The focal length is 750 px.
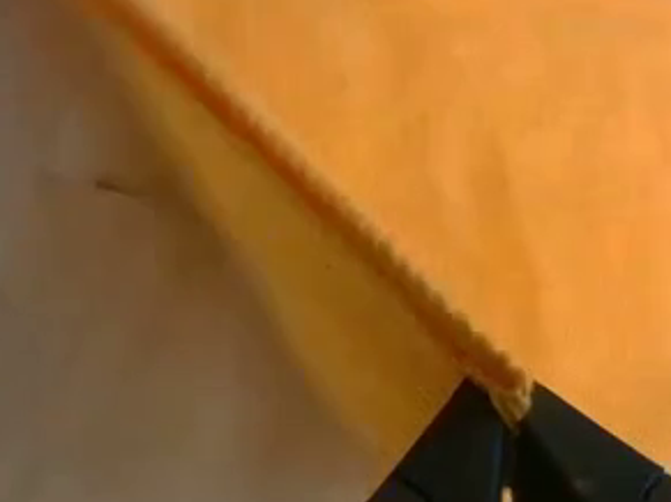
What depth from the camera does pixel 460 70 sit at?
9.25 inches

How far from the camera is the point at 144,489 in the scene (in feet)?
0.552

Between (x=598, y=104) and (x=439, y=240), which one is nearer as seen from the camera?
(x=439, y=240)

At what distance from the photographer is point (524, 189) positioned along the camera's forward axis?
0.778 feet

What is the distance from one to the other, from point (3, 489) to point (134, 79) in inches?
3.72

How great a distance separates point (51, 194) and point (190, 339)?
43 mm

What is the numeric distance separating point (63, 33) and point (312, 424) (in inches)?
4.26

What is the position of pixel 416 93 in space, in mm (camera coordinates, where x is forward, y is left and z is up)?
(226, -25, 47)

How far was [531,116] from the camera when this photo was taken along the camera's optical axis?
24.6 centimetres

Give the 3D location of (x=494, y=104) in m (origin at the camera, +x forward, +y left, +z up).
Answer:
(0.239, -0.052, 0.047)

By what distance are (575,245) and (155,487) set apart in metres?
0.149

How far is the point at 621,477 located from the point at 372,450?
0.129 metres

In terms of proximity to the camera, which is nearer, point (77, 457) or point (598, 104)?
point (77, 457)

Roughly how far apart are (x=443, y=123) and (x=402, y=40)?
0.027m

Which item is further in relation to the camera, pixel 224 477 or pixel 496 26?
pixel 496 26

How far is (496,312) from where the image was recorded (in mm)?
221

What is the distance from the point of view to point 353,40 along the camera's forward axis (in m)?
0.218

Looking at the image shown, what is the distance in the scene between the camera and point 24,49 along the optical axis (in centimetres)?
17.9

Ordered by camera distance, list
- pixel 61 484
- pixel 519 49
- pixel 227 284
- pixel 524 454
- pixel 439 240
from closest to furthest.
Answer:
1. pixel 524 454
2. pixel 61 484
3. pixel 227 284
4. pixel 439 240
5. pixel 519 49

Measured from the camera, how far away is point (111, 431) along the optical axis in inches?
6.61

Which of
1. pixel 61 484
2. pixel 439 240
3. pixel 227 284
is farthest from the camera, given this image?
pixel 439 240

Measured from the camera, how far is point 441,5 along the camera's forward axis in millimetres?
236

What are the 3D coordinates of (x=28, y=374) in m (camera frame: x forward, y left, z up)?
(0.164, 0.062, -0.026)
